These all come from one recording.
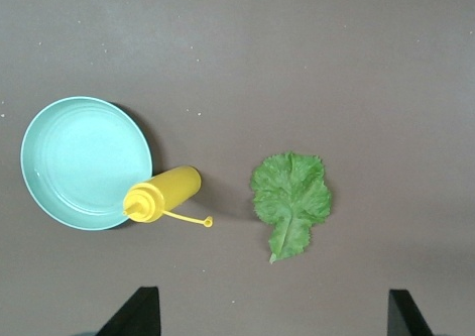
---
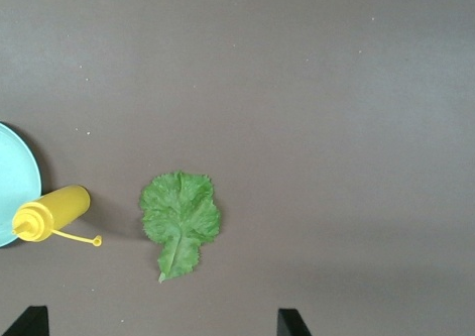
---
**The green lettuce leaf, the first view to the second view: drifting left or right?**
Left.

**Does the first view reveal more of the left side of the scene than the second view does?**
Yes.

